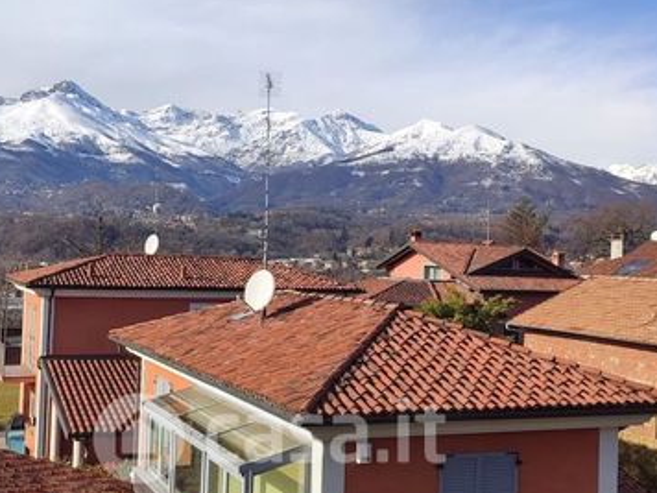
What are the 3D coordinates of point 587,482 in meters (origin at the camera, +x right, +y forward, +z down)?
(2.66, 8.96, 2.43)

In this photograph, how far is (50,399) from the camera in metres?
19.7

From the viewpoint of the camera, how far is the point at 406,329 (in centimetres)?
999

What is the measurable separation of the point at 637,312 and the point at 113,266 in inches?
631

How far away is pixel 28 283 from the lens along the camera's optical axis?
2201cm

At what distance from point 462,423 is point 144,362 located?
659cm

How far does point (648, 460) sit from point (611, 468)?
31.8 feet

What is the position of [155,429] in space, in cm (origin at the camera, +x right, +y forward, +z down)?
(-221, 1078, 234)

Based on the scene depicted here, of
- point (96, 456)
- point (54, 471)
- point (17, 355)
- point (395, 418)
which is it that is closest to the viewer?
point (395, 418)

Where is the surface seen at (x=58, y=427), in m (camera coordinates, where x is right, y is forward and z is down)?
(-6.16, 19.01, 4.13)

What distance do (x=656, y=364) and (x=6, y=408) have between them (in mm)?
21326

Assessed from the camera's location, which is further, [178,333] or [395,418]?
[178,333]

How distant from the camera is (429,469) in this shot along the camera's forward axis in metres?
8.23

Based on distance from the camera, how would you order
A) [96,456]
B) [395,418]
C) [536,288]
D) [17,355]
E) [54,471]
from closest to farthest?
[395,418] < [54,471] < [96,456] < [17,355] < [536,288]

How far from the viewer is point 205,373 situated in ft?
31.6

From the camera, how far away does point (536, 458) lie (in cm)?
869

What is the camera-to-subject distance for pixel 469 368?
9.06m

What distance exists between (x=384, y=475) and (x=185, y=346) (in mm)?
4200

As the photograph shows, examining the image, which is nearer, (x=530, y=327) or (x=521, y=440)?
(x=521, y=440)

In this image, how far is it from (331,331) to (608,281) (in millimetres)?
23037

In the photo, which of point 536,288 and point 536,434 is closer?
point 536,434

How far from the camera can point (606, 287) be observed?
30.6 meters

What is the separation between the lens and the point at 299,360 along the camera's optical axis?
9.26m
